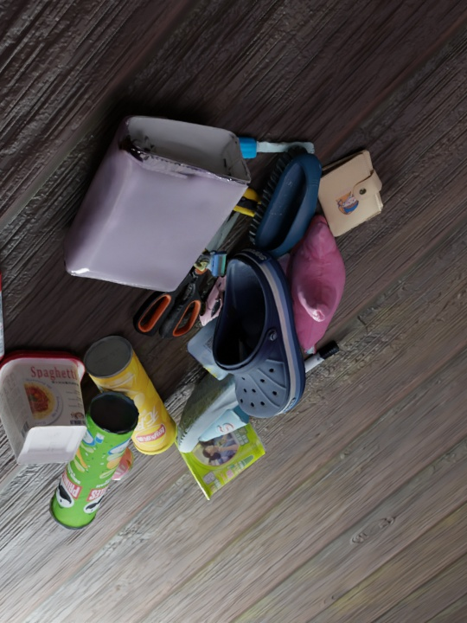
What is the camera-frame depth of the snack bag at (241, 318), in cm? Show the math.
Edges: (256, 250), (257, 383)
Real size across the line of sight ≈ 18.3 cm
Size in pixels = √((257 - 256)² + (383 - 250)²) = 133 px
Focal length ≈ 790 px
Distance = focal length × real size / size in pixels = 790 × 18.3 / 133 = 108.7 cm
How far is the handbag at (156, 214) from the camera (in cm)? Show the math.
Edges: (199, 124), (118, 284)
Real size across the line of sight ≈ 19.9 cm
Size in pixels = √((199 - 118)² + (284 - 124)²) = 179 px
Distance = focal length × real size / size in pixels = 790 × 19.9 / 179 = 87.8 cm
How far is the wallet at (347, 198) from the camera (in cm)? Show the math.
Edges: (338, 161), (365, 221)
Real size across the line of sight ≈ 8.7 cm
Size in pixels = √((365 - 338)² + (221 - 161)²) = 66 px
Distance = focal length × real size / size in pixels = 790 × 8.7 / 66 = 104.1 cm
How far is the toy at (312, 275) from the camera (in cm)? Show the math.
Edges: (319, 214), (305, 353)
Real size across the line of sight ≈ 17.6 cm
Size in pixels = √((319 - 305)² + (353 - 214)²) = 140 px
Distance = focal length × real size / size in pixels = 790 × 17.6 / 140 = 99.3 cm
